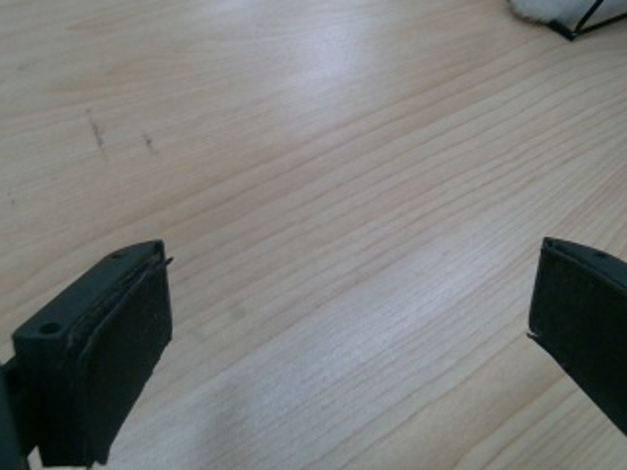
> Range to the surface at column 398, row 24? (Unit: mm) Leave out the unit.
269
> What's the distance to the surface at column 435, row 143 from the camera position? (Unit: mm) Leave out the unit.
210
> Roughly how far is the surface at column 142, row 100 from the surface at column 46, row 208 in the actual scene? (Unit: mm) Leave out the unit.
76
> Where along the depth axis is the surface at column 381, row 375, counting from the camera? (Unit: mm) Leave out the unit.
147
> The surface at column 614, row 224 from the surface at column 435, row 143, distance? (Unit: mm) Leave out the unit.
85
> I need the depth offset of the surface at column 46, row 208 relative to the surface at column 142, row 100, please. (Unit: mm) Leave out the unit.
-40
